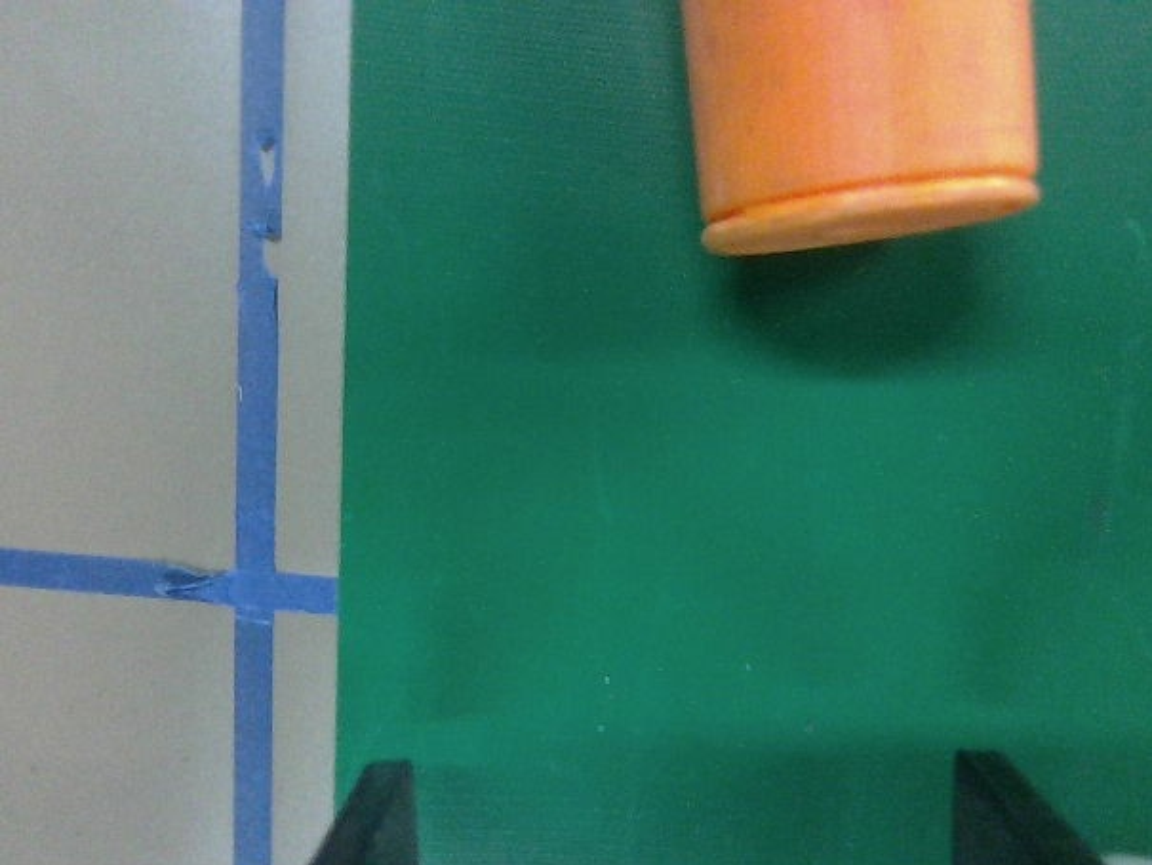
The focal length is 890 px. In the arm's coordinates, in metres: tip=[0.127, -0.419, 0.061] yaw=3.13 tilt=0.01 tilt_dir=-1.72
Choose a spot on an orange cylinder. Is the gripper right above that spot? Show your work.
Orange cylinder: pixel (857, 119)
Where the gripper would land: (678, 776)
Offset right in the image ≈ 0.022 m
Offset up in the image ≈ 0.104 m
Image right, in the arm's axes = (cos(yaw), sin(yaw)) = (cos(3.13), sin(3.13)) = (-1.000, 0.012)
Image up, in the arm's axes = (-sin(yaw), cos(yaw)) = (-0.012, -1.000)
Move = offset right * image right + offset up * image up = 0.022 * (-1.000, 0.012) + 0.104 * (-0.012, -1.000) = (-0.023, -0.104) m
New position = tip + move = (0.127, -0.419) + (-0.023, -0.104) = (0.104, -0.523) m
Length of the move = sqrt((-0.023)^2 + (-0.104)^2) = 0.107 m
Lined up (within 0.02 m)? 0.107 >= 0.02, so no
